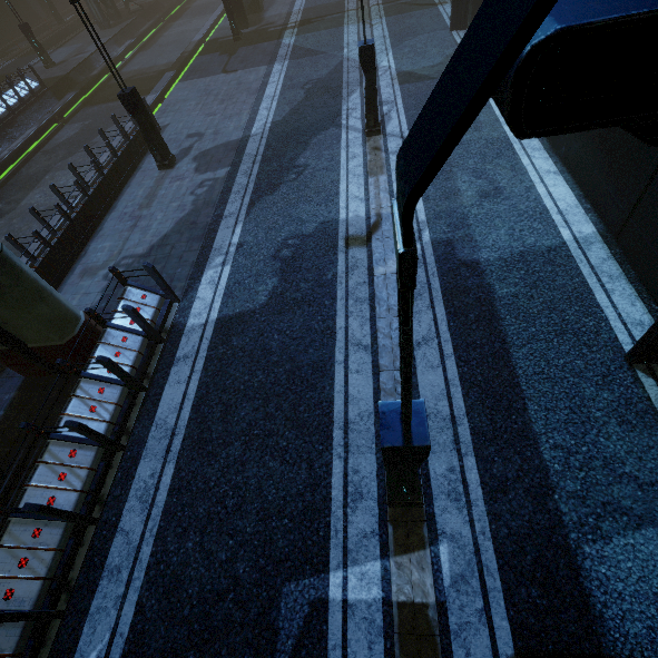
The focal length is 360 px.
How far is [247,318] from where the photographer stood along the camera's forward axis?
26.4 feet

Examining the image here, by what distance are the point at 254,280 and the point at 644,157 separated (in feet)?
26.8

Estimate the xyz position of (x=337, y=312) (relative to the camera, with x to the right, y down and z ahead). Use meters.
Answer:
(0.19, -0.36, 7.69)

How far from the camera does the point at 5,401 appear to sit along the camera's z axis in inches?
309

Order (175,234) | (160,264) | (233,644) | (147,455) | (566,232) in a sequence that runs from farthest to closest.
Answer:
(175,234)
(160,264)
(566,232)
(147,455)
(233,644)

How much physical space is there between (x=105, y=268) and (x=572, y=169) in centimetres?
1267

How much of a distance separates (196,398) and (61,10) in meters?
60.2

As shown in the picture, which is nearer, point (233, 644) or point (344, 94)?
point (233, 644)

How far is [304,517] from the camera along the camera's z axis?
5.40m

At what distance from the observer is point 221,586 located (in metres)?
5.06

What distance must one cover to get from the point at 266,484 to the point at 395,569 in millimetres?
2280

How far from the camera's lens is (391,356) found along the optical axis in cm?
678

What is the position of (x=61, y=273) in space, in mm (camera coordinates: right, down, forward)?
(-7554, -1571, 10165)

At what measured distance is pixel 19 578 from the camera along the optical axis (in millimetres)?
5133

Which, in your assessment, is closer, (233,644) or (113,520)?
(233,644)

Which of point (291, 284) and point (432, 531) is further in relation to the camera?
point (291, 284)

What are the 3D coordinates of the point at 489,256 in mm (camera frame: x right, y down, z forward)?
(3557, -1604, 7881)

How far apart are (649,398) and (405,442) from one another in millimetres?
4844

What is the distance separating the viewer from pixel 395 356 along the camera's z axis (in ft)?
22.2

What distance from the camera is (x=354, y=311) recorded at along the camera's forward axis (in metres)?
7.63

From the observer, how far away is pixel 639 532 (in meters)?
4.57

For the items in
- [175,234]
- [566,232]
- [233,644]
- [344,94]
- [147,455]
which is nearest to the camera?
[233,644]

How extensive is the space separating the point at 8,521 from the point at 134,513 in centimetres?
171
